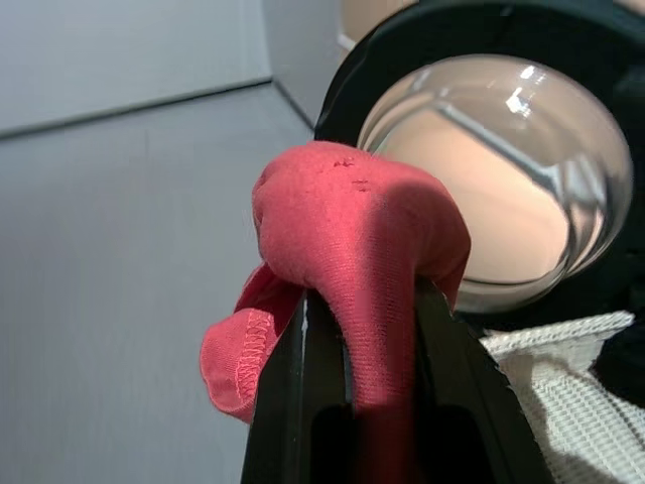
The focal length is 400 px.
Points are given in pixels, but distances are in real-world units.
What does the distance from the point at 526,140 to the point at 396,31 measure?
160mm

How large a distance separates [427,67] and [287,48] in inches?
45.67

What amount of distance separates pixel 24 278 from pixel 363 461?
3.717 feet

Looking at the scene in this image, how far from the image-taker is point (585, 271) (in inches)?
15.96

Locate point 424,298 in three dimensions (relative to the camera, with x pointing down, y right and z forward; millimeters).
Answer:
(12, 24, 92)

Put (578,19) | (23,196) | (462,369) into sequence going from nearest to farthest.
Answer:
(462,369) < (578,19) < (23,196)

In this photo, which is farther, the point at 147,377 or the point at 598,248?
the point at 147,377

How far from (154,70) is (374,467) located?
1.777 meters

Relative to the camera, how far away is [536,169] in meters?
0.375

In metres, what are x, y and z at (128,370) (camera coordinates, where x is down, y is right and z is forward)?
(0.244, -0.376, 0.771)

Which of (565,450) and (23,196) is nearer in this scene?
(565,450)

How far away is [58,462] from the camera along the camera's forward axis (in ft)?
2.169

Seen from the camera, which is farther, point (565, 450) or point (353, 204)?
point (565, 450)

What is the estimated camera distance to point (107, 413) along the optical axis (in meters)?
0.715

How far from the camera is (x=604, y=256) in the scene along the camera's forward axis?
391mm

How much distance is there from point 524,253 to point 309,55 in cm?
101.0

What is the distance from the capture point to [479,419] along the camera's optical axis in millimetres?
66

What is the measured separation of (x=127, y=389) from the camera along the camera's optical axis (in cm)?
74.5

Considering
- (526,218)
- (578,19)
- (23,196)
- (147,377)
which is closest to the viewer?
(578,19)

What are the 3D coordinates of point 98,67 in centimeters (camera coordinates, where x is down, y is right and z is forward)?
(-67.3, -82.9, 146.1)

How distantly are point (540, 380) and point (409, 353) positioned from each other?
37.9 cm

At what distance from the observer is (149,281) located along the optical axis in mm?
928

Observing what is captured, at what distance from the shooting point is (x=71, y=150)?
1369 millimetres
